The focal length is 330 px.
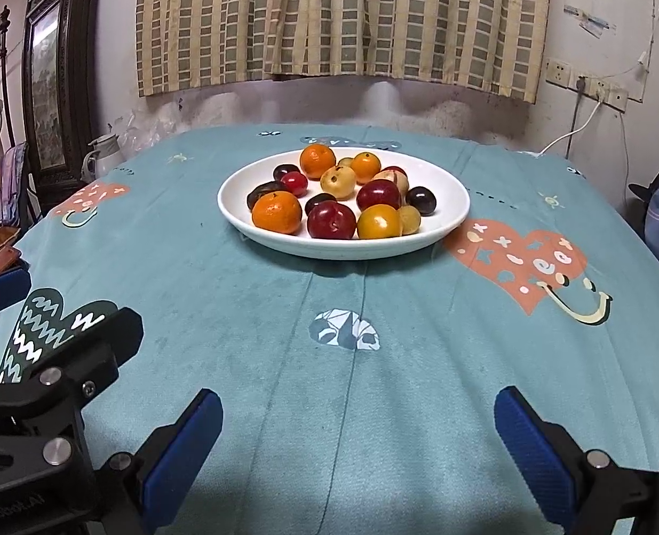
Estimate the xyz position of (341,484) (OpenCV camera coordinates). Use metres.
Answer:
(0.003, 0.100, 0.129)

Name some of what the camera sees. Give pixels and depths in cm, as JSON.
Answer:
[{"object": "yellow fruit", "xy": [379, 222], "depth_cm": 25.3}, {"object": "white oval plate", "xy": [237, 200], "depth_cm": 33.8}]

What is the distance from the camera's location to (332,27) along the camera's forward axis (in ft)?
2.568

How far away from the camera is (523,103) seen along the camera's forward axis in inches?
33.78

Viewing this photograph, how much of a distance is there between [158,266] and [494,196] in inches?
15.20

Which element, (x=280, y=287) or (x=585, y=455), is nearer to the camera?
(x=585, y=455)

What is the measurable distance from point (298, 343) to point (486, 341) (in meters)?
0.123

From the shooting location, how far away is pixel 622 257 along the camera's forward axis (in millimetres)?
269

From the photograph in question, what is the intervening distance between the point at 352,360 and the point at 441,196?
234mm

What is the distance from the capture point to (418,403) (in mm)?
164

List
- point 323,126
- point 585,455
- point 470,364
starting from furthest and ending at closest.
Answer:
point 323,126, point 470,364, point 585,455

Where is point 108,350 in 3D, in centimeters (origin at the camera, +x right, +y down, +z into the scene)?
(-7.0, 2.3, 8.3)

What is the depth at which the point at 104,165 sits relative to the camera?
85.4 centimetres

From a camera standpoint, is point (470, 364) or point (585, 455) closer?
point (585, 455)

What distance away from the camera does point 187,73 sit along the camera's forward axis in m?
0.995

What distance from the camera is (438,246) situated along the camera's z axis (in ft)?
0.938

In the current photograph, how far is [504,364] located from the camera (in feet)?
0.586

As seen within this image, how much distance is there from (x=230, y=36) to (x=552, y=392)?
119.4cm
